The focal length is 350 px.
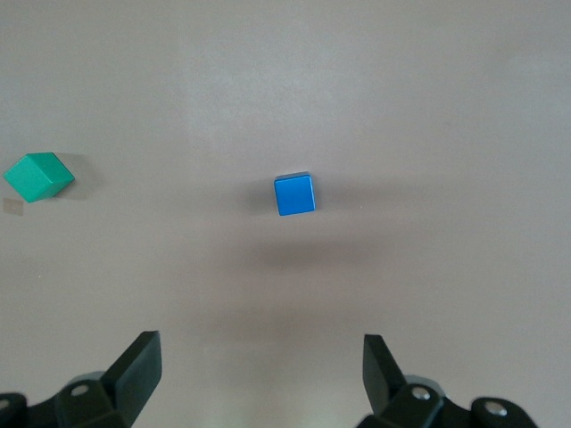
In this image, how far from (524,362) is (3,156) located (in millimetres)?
881

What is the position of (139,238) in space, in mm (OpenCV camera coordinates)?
(-228, 36, 530)

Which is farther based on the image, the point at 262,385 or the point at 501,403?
the point at 262,385

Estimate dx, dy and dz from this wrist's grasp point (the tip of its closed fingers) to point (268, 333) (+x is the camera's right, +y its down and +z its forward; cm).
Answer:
(-2.0, 13.2, 39.9)

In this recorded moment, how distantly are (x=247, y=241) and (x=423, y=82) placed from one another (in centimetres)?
33.9

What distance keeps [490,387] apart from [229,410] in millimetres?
448

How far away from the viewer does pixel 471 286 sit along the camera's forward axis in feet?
1.77

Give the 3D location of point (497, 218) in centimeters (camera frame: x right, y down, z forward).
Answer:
(31.5, 0.5, 51.6)

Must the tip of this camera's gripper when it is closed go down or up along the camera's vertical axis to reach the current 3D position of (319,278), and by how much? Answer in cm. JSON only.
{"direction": "down", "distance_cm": 3.9}

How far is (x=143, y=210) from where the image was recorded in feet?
1.71

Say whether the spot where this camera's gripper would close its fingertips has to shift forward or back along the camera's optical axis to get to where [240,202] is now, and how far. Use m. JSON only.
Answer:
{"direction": "forward", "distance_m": 0.351}

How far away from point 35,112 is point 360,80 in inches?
18.29

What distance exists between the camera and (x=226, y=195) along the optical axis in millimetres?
513

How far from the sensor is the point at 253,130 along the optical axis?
0.49 m

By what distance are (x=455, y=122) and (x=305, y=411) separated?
0.53 metres

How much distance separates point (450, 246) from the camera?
1.727 feet

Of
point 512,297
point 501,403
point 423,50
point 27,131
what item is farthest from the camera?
point 512,297

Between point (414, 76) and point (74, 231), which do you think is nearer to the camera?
point (414, 76)

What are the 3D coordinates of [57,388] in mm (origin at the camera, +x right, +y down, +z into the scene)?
(-398, 299, 591)

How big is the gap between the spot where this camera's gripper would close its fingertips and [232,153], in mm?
374

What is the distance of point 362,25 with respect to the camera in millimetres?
459

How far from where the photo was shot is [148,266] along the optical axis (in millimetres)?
540

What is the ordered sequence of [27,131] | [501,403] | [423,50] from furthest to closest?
[27,131]
[423,50]
[501,403]

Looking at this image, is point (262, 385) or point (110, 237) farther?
point (262, 385)

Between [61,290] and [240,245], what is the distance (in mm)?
303

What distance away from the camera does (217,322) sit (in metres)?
0.56

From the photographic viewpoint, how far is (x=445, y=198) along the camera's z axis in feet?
1.67
